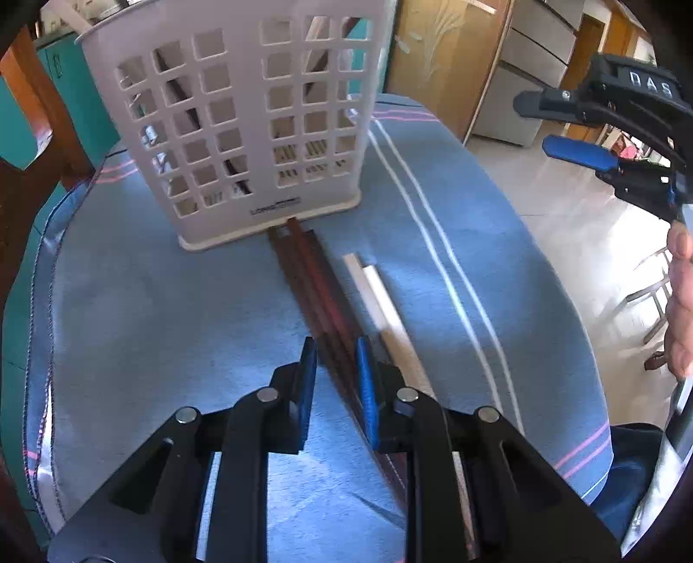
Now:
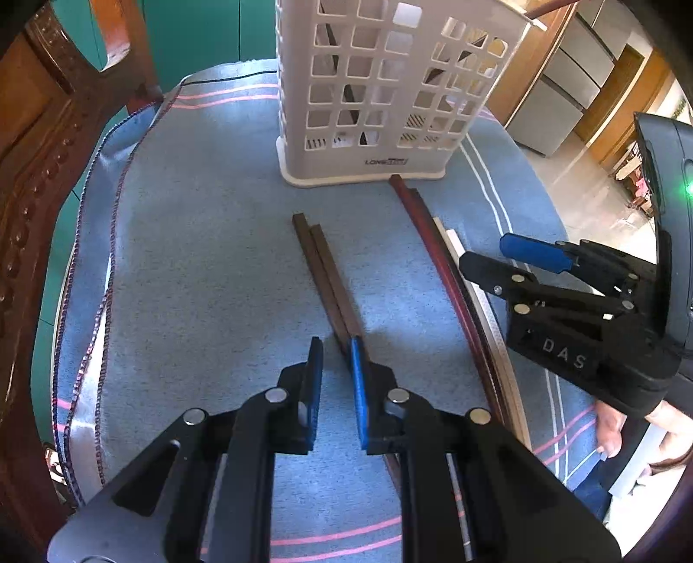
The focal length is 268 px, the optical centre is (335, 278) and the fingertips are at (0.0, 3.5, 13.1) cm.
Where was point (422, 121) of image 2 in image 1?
[294, 152]
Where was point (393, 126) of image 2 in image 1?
[261, 168]
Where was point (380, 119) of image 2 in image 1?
[246, 164]
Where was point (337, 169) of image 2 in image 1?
[226, 226]
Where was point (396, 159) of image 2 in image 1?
[285, 201]
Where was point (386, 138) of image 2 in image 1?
[261, 182]
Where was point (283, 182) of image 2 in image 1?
[179, 249]
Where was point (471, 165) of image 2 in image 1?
[396, 181]
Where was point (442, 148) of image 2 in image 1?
[340, 174]
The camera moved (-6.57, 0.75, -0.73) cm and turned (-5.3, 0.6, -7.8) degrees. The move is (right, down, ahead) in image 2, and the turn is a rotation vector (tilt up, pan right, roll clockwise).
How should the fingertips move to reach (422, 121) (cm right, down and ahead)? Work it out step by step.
Same point in image 1: (294, 152)
Lens distortion: too large to triangulate
Depth by eye ≈ 12.3 cm
Right of the camera ≈ 4.8 cm
Down from the camera ≈ -8.6 cm
From the fingertips = (right, down, depth) - fingertips = (4.8, -8.6, 12.3) - (0.0, 3.5, 13.1) = (4.8, -12.1, -0.8) cm
Between the fingers? no
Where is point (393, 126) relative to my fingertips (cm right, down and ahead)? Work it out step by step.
Same point in image 1: (261, 168)
Lens distortion: too large to triangulate
Depth by eye ≈ 12.2 cm
Right of the camera ≈ 3.1 cm
Down from the camera ≈ -8.0 cm
From the fingertips = (right, down, depth) - fingertips = (3.1, -8.0, 12.2) - (0.0, 3.5, 13.1) = (3.1, -11.5, -0.9) cm
Between the fingers? no
